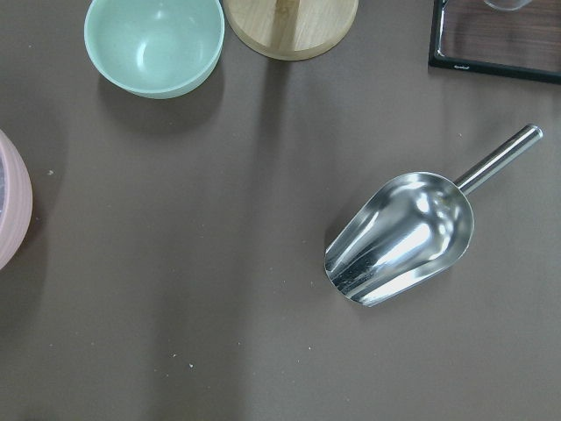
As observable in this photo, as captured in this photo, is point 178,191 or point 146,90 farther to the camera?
point 178,191

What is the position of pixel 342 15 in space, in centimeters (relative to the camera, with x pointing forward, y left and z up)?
(44.3, -6.6, 21.2)

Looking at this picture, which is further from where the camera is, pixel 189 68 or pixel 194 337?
pixel 189 68

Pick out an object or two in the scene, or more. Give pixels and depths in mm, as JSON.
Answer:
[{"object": "metal scoop", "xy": [402, 238], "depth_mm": 399}, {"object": "pale green bowl", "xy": [154, 42], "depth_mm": 438}]

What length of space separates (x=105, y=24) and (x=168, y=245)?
23.1 cm

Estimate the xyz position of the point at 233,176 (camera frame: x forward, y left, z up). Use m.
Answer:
(0.426, 0.050, 0.034)

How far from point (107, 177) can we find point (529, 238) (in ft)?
1.453

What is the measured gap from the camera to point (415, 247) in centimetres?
39.7

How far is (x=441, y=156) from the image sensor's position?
0.430 meters

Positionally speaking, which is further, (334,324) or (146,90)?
(334,324)

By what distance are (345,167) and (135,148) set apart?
0.224 m

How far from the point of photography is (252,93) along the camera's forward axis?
0.439 m

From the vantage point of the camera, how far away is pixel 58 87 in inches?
17.24

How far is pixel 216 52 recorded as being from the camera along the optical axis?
38.5 centimetres

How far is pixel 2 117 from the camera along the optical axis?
0.432 metres

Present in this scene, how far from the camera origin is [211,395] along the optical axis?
39.6 cm

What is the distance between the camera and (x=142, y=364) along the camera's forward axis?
0.399 meters

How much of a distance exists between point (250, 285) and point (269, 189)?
10.1 centimetres
